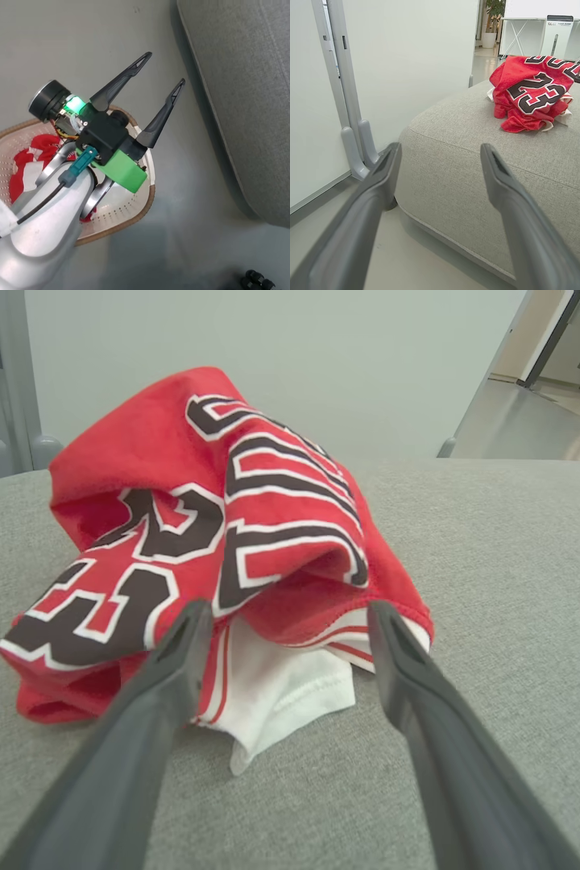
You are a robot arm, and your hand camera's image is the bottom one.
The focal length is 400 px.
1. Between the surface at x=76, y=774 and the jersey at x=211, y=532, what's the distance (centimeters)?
9.2
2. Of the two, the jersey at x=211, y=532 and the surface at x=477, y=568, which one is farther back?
surface at x=477, y=568
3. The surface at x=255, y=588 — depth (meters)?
0.107
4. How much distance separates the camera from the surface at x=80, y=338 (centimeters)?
49.7
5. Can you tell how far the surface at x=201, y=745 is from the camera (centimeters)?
16.5
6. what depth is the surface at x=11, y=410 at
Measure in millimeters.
512
